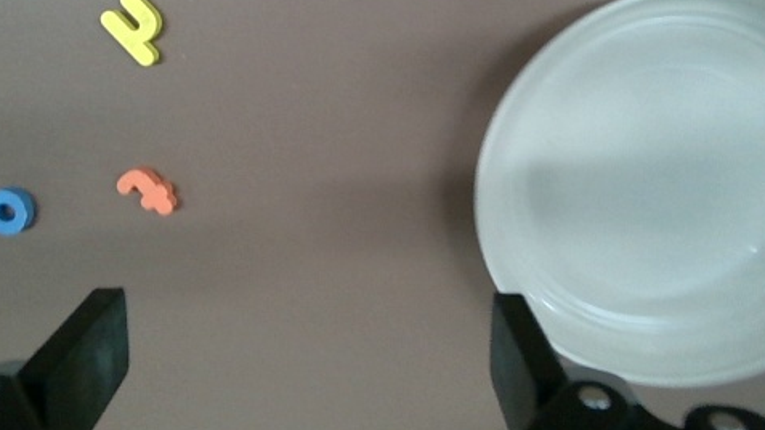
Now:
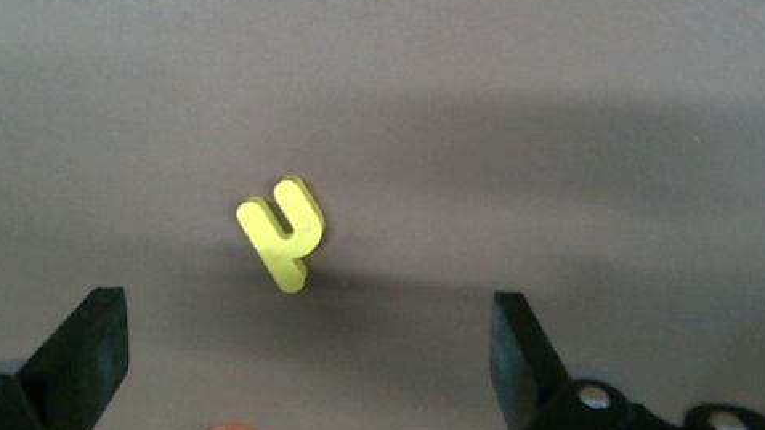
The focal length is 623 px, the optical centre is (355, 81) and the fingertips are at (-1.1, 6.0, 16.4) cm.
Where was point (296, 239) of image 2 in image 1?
[141, 29]
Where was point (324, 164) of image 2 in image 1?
out of view
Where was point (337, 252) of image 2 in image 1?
[175, 35]
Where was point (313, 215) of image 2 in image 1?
[149, 12]
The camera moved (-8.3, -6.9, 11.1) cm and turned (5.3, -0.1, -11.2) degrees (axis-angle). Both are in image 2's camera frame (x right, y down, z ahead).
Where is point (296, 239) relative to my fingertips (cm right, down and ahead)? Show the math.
Same point in image 1: (141, 29)
Lens distortion: small
Corrected for the turn = (141, 29) rotated by (-5.3, 0.1, 11.2) degrees = (152, 46)
Shift in y = 46 - 239 = -193 px
Pixels from centre = 46 - 81 = -35 px
Depth = (focal length · move down - pixels from centre · move ahead) / shift = (623 · (-6.9) - (-35) · 11.1) / (-193) = (-4298.7 - (-388.5)) / (-193) = -3910.2 / (-193) = 20.3 cm
Right of the camera = (x - centre x) · depth / focal length = (296 - 355) · 20.3 / 623 = -1.9 cm
Down from the camera = (y - centre y) · depth / focal length = (239 - 81) · 20.3 / 623 = 5.1 cm
Offset = (right, down, depth) - fingertips = (-1.9, 5.1, 20.3) - (-1.1, 6.0, 16.4) = (-0.8, -0.9, 3.9) cm
If I closed now, would that point be between the fingertips? no
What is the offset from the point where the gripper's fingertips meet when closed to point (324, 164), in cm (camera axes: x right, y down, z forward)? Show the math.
Same point in image 1: out of view, so can't triangulate
Estimated depth ≈ 20.6 cm
Right of the camera = (x - centre x) · depth / focal length = (324 - 355) · 20.6 / 623 = -1.0 cm
Down from the camera = (y - centre y) · depth / focal length = (164 - 81) · 20.6 / 623 = 2.7 cm
Offset = (right, down, depth) - fingertips = (-1.0, 2.7, 20.6) - (-1.1, 6.0, 16.4) = (0.1, -3.3, 4.2) cm
If I closed now, would that point be between the fingertips? no
